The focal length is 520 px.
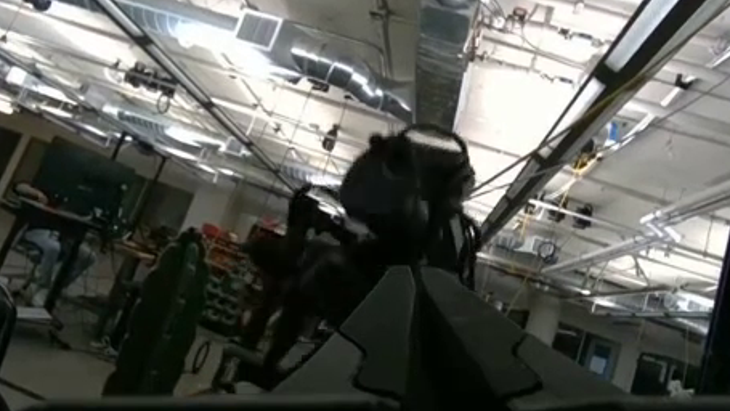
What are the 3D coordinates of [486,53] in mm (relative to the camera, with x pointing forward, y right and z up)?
(3037, 716, 891)

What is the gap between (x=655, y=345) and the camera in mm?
4273

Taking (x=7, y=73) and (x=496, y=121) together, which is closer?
(x=496, y=121)

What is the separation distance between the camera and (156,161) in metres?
4.755

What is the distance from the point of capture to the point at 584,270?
4462 mm

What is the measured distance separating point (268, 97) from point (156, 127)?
3.509 ft

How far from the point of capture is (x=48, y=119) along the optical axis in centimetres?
474.0

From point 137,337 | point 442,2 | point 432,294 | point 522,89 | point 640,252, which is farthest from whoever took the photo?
point 640,252

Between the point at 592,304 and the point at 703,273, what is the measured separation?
931mm

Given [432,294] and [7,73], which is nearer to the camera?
[432,294]

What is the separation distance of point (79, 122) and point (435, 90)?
3453 mm

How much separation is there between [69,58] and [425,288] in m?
5.666

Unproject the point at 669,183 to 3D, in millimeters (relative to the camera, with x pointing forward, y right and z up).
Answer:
(3616, 2146, 153)

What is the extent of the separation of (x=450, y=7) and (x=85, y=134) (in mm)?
3758

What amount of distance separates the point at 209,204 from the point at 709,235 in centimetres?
406.4

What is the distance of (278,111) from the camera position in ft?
15.849

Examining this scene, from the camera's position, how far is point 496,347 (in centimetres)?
7.0

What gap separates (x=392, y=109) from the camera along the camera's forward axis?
351.3cm

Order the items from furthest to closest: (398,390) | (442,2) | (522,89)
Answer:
1. (522,89)
2. (442,2)
3. (398,390)

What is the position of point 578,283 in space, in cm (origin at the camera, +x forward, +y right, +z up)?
(445.0, 183.5, -66.9)

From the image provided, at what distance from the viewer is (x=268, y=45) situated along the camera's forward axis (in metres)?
3.368

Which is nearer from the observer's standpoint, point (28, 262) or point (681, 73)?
point (681, 73)

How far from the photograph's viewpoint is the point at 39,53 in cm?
481.0
